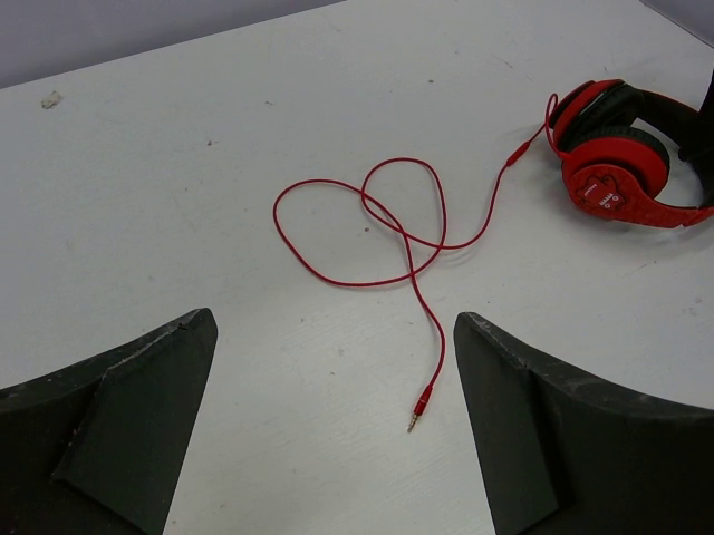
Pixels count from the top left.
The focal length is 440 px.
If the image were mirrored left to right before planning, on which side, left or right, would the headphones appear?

Left.

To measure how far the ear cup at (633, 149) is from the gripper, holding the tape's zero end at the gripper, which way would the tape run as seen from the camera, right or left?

Right.

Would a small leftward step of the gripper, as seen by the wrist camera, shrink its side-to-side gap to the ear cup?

No.

